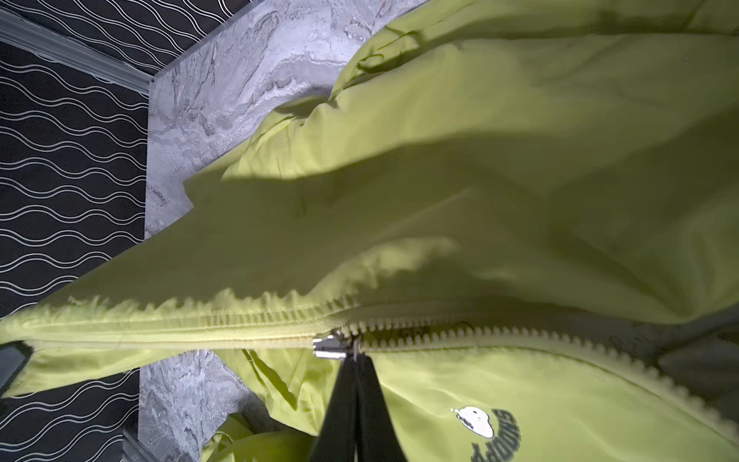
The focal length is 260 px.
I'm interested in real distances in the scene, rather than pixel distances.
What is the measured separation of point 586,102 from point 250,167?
27.8 centimetres

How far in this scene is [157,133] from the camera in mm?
534

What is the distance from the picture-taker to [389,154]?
0.664 ft

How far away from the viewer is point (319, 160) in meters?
0.22

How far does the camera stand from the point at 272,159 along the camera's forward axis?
9.69 inches

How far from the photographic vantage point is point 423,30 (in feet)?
0.72

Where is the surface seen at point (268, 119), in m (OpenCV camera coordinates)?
(-0.092, -0.102, 0.269)

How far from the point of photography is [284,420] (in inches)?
10.02

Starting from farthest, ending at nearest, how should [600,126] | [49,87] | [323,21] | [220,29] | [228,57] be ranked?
1. [49,87]
2. [220,29]
3. [228,57]
4. [323,21]
5. [600,126]

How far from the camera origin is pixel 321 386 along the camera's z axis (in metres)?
0.22

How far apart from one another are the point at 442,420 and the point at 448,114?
0.20 meters

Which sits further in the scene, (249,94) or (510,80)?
(249,94)

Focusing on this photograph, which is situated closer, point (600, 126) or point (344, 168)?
point (600, 126)

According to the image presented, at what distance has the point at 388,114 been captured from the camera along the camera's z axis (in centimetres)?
19.1

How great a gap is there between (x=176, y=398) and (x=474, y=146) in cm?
58.5

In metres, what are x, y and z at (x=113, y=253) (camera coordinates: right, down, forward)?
(-0.525, 0.060, 0.559)

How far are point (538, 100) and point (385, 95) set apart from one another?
96mm
